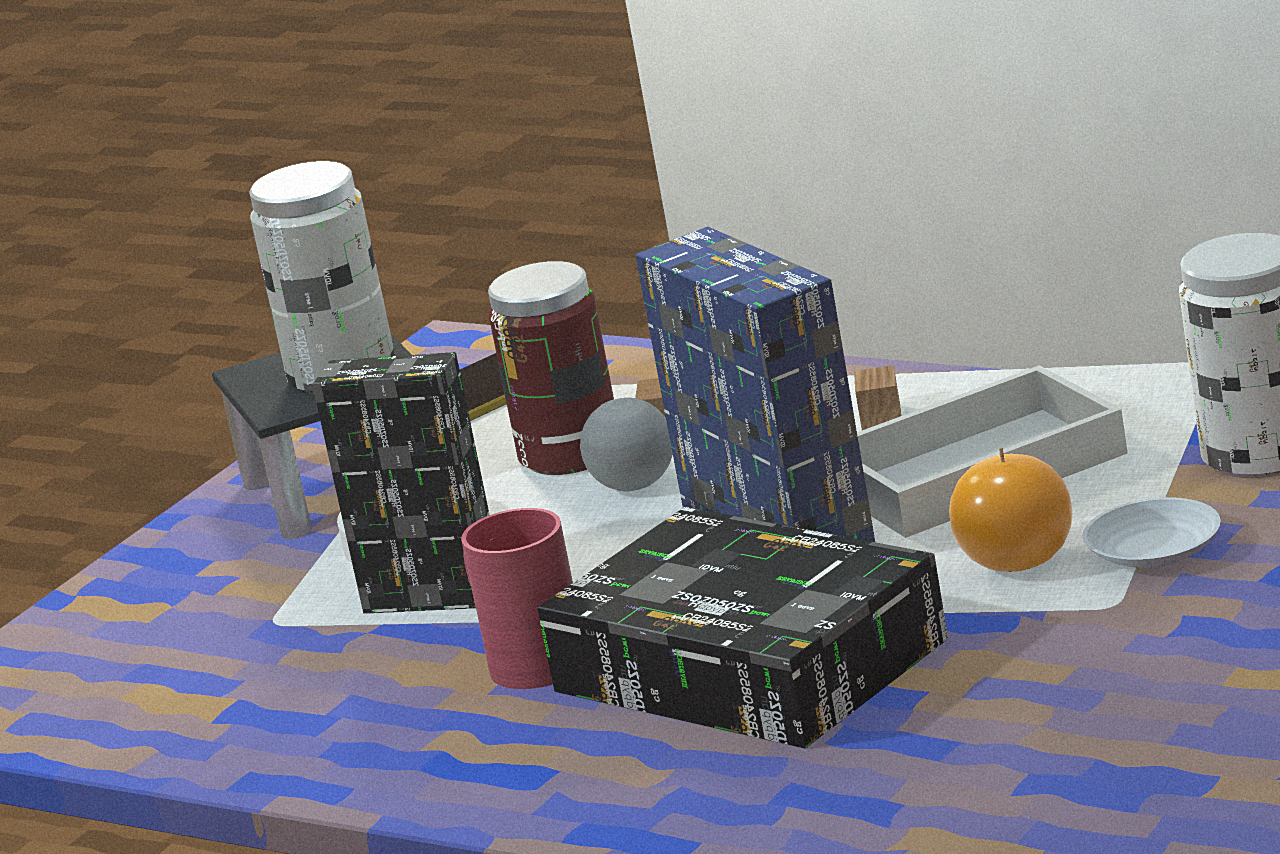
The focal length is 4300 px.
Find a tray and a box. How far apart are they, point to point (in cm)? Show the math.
Tray: pixel (972, 433), depth ≈ 304.2 cm
Box: pixel (403, 477), depth ≈ 290.1 cm
Offset in the image plane ≈ 39.6 cm
Depth offset = 304.2 − 290.1 = 14.1 cm
Straight-line distance = √(offset in the image plane² + depth offset²) = √(39.6² + 14.1²) = 42.0 cm
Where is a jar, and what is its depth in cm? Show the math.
Pixel: (549, 361)
Edge pixels: (533, 264), (574, 472)
Size in the image = √((574 − 533)² + (472 − 264)²) = 212 px
Physical size ≈ 15.3 cm
Distance = focal length × physical size ÷ size in the image = 4300 × 15.3 ÷ 212 = 310.3 cm
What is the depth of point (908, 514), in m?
2.912
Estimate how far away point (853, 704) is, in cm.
269.7
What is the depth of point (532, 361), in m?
3.072
